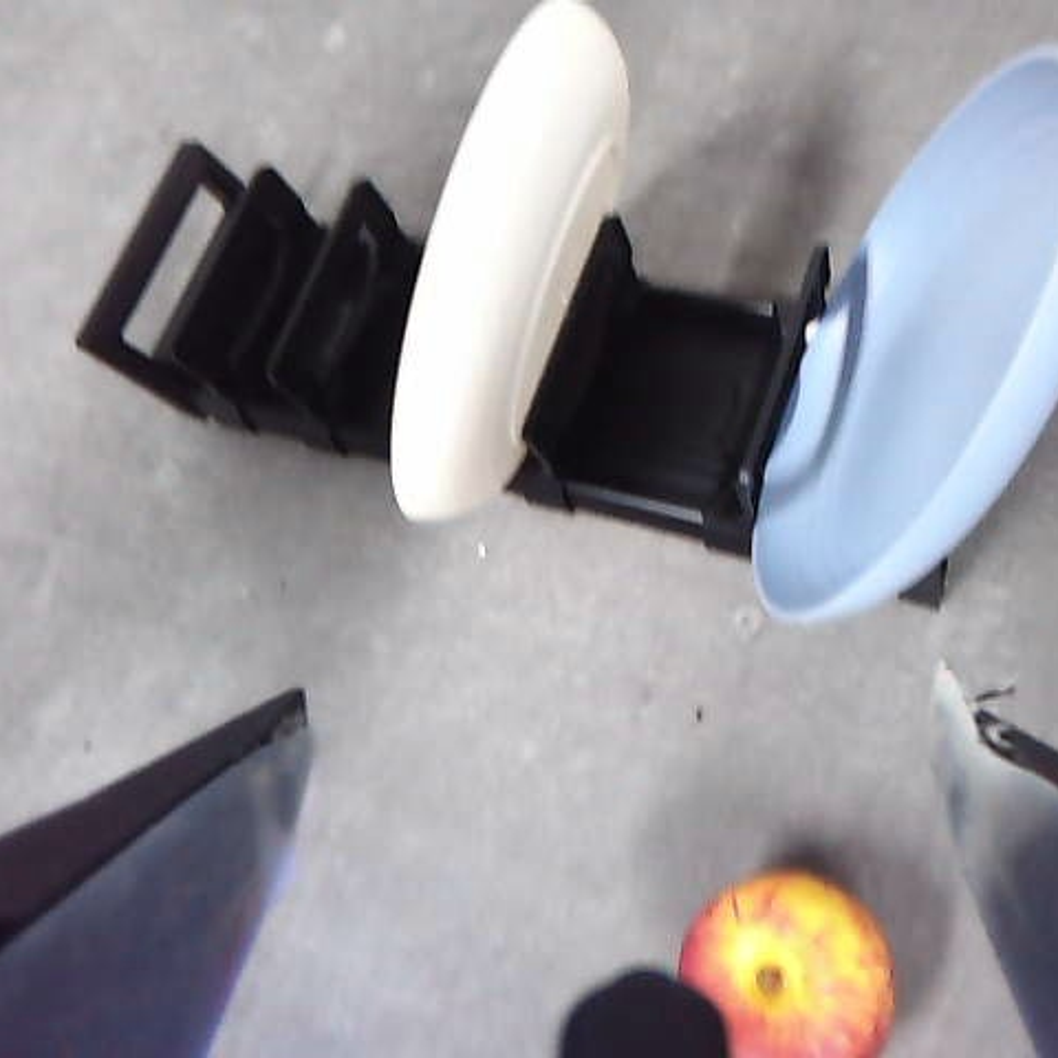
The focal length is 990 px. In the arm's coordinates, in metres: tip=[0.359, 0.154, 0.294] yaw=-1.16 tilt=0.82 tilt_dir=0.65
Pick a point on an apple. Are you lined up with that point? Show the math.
Apple: at (785, 953)
Going straight down, the gripper lands at: (787, 866)
Error right in the image ≈ -0.002 m
Error up in the image ≈ -0.027 m
Image right, in the arm's axes = (cos(yaw), sin(yaw)) = (cos(-1.16), sin(-1.16)) = (0.399, -0.917)
Image up, in the arm's axes = (-sin(yaw), cos(yaw)) = (0.917, 0.399)
Move = error right * image right + error up * image up = -0.002 * (0.399, -0.917) + (-0.027) * (0.917, 0.399) = (-0.026, -0.009) m
Goal = tip + move = (0.359, 0.154) + (-0.026, -0.009) = (0.333, 0.145) m
Distance to move = sqrt((-0.026)^2 + (-0.009)^2) = 0.028 m
Lined up (within 0.02 m)? 0.028 >= 0.02, so no
